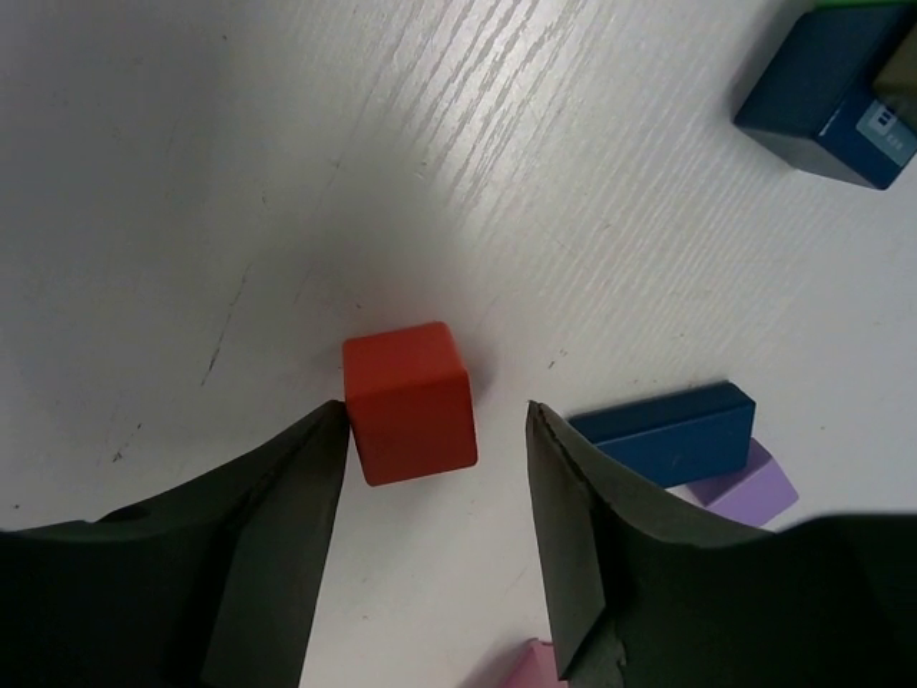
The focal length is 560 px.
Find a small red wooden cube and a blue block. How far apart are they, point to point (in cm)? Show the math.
Small red wooden cube: at (406, 376), depth: about 13.2 cm
Blue block: at (682, 437), depth: about 18.0 cm
Offset across the image: about 8.7 cm
Depth offset = 18.0 - 13.2 = 4.8 cm
Distance = sqrt(offset across the image^2 + depth offset^2) = sqrt(8.7^2 + 4.8^2) = 9.9 cm
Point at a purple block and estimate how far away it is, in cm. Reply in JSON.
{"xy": [750, 495], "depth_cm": 20.0}
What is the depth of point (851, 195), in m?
0.166
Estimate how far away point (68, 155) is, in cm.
12.0
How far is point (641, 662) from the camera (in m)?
0.064
